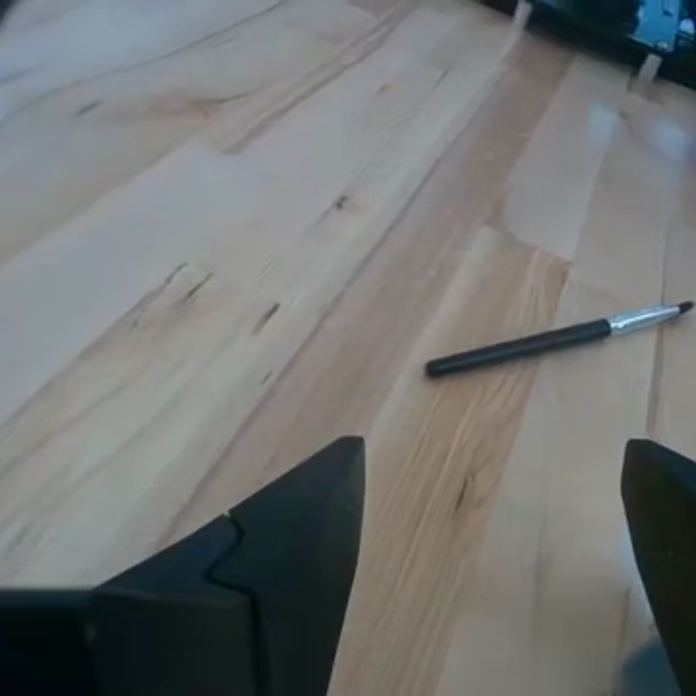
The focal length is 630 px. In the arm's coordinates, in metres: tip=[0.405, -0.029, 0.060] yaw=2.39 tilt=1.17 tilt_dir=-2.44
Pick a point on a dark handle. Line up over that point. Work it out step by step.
Dark handle: pixel (577, 335)
Spot straight below the gripper: (407, 627)
Offset right in the image ≈ 0.062 m
Offset up in the image ≈ 0.114 m
Image right, in the arm's axes = (cos(yaw), sin(yaw)) = (cos(2.39), sin(2.39)) = (-0.731, 0.683)
Image up, in the arm's axes = (-sin(yaw), cos(yaw)) = (-0.683, -0.731)
Move = offset right × image right + offset up × image up = 0.062 × (-0.731, 0.683) + 0.114 × (-0.683, -0.731) = (-0.123, -0.041) m
Target = tip + move = (0.405, -0.029) + (-0.123, -0.041) = (0.282, -0.070) m
Distance to move = √((-0.123)² + (-0.041)²) = 0.130 m
Already lined up (within 0.02 m)? 0.130 ≥ 0.02, so no
